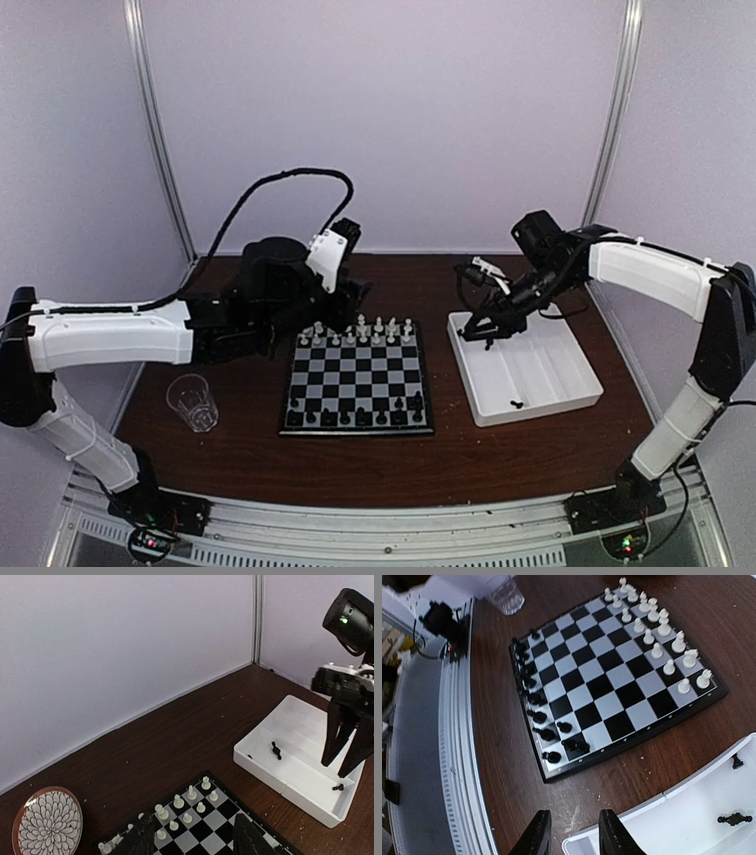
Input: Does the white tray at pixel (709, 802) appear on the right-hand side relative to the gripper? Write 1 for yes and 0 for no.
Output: 1
